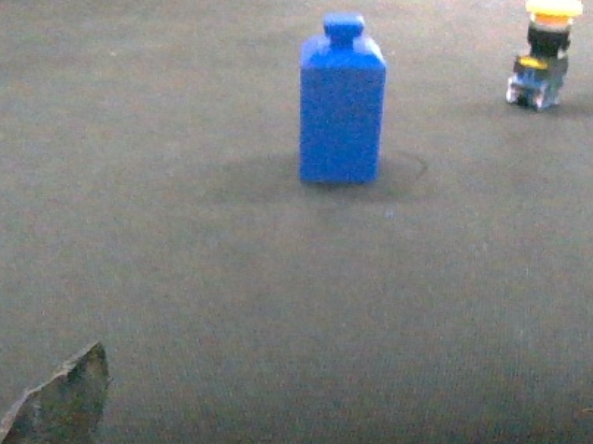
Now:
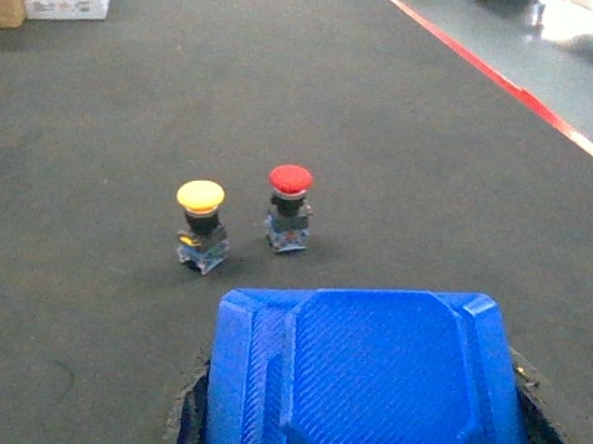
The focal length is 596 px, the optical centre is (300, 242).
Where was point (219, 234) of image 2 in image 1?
[562, 65]
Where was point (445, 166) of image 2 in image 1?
out of view
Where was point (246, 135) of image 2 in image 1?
[524, 39]
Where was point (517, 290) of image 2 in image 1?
out of view
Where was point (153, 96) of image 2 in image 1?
[411, 14]
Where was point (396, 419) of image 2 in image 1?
out of view
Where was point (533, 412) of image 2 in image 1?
on the gripper
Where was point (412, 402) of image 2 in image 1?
out of view
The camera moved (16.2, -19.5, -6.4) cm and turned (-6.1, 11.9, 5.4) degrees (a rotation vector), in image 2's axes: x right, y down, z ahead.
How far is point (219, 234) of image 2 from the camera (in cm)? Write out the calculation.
Match in image 1: (562, 65)
Lens distortion: small
With the camera's turn undone = (562, 65) rotated by (6.1, -11.9, -5.4) degrees = (412, -11)
Disparity in y = -11 - 234 = -245 px
Pixels from centre = -11 - 242 = -253 px
Depth = (focal length * move down - pixels from centre * move ahead) / disparity = (596 * (-19.5) - (-253) * (-6.4)) / (-245) = (-11622 - 1619.2) / (-245) = -13241.2 / (-245) = 54.0 cm
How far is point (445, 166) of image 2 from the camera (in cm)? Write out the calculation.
Match in image 1: out of view, so can't triangulate
Depth ≈ 73.9 cm
